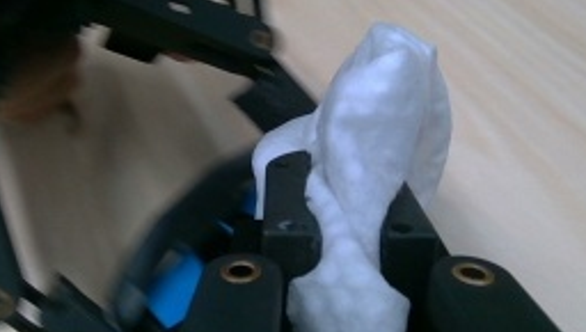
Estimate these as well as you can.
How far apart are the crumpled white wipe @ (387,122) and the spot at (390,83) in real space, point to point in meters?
0.007
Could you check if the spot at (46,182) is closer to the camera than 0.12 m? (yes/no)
No
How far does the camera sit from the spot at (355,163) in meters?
0.086
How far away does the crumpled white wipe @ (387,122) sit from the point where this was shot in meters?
0.087
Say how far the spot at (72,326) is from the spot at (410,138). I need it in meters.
0.079
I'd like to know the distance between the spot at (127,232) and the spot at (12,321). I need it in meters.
0.057
